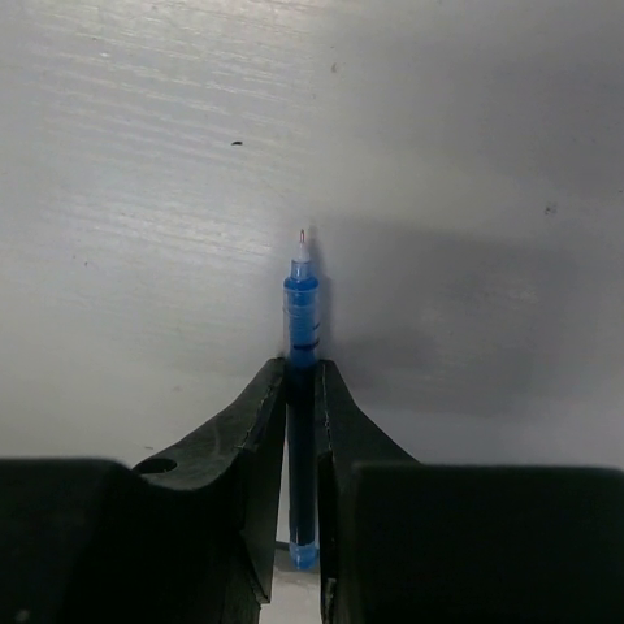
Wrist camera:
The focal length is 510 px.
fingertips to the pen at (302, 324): 0.023 m
